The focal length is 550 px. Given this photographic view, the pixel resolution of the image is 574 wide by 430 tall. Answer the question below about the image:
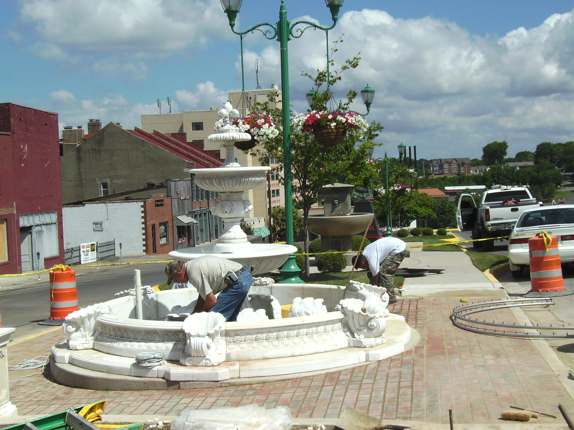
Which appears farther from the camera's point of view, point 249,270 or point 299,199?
point 299,199

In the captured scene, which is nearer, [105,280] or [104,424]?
[104,424]

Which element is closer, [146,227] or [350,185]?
[350,185]

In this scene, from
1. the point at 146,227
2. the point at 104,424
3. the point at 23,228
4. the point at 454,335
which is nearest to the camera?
the point at 104,424

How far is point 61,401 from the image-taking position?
5.56 metres

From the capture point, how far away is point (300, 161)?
14.8m

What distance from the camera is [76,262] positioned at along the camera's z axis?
31.1 meters

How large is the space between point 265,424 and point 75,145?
1632 inches

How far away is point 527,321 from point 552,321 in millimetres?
567

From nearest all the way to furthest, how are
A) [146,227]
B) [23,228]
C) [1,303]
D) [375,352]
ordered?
1. [375,352]
2. [1,303]
3. [23,228]
4. [146,227]

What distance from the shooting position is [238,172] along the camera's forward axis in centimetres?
824

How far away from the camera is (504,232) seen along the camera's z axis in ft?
62.8

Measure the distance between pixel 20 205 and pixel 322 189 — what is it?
15.9 meters

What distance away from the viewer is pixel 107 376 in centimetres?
584

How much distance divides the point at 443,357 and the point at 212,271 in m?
2.79

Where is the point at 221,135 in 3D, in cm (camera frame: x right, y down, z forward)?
(-106, -130, 894)

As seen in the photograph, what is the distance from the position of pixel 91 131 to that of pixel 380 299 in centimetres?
4347

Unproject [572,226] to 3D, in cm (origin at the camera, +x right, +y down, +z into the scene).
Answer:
(618, 25, 1191)

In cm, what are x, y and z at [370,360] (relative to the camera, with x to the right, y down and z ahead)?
(92, 160, 604)

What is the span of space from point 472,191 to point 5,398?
57.0 m

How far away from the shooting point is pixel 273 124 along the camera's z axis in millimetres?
11258

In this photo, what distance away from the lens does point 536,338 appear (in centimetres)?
670

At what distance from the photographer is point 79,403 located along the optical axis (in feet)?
17.7
